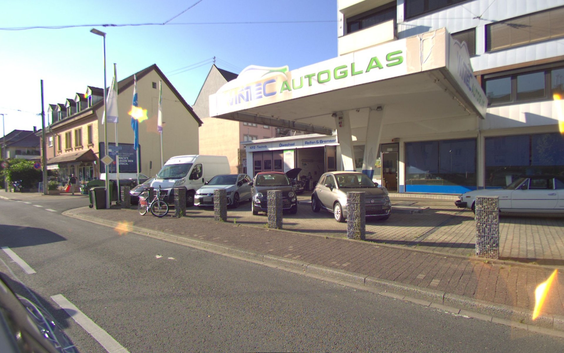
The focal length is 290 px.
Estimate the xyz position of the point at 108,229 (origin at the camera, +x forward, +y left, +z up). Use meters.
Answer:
(9.26, 5.36, -1.65)

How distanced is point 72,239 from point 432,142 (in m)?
16.1

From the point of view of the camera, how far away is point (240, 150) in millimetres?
41239

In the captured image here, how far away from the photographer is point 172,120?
33.3 metres

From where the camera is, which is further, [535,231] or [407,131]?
[407,131]

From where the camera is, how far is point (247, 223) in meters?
9.02

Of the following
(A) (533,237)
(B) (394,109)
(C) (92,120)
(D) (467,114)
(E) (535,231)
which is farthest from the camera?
(C) (92,120)

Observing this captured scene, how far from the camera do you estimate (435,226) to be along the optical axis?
7761mm

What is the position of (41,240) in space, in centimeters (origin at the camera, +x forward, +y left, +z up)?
(754, 607, -162)

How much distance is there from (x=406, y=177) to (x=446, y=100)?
638 centimetres

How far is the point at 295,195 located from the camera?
33.5 feet

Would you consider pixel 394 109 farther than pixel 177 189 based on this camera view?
Yes

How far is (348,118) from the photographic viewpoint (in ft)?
40.4

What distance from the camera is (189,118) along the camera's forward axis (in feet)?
115

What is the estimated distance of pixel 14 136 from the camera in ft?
203

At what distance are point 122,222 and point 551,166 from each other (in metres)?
17.4

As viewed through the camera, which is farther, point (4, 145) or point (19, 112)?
point (4, 145)

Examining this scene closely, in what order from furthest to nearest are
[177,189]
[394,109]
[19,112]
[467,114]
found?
[19,112] > [467,114] > [394,109] > [177,189]

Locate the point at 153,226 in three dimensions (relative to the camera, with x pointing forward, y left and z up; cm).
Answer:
(897, 380, -150)

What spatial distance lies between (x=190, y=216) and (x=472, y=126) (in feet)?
43.6

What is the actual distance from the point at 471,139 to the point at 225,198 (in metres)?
12.6

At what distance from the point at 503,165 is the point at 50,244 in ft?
56.9

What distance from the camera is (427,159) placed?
15.7 m
